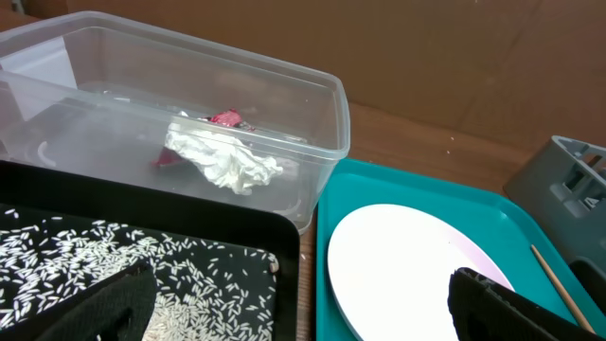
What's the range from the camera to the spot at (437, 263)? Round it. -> 32 cm
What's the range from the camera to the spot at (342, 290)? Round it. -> 25 cm
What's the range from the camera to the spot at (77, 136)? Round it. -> 26 cm
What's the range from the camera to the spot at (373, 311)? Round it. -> 25 cm
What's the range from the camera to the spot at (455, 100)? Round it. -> 59 cm
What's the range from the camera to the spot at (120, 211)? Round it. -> 26 cm
